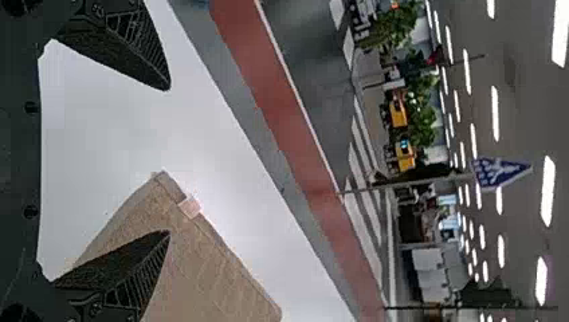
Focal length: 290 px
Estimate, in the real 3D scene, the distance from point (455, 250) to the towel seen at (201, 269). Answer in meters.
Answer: 11.36 meters
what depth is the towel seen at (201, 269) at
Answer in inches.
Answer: 14 inches
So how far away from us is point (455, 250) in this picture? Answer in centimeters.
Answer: 966 centimeters
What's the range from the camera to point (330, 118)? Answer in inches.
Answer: 164 inches
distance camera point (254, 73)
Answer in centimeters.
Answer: 240 centimeters
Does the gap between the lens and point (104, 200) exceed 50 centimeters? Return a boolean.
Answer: False
